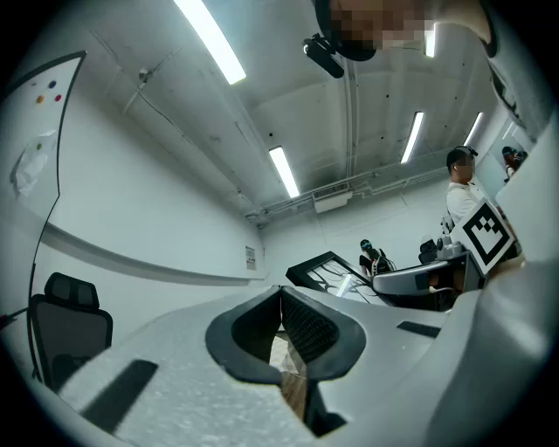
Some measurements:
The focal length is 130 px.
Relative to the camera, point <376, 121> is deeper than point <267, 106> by 0.42 m.
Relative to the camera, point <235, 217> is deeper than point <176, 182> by 1.32 m.
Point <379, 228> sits 2.90 m from the camera.
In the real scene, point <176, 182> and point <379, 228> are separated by 4.35 m, point to point.
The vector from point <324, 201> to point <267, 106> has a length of 2.27 m.
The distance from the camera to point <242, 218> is 3.23 m.
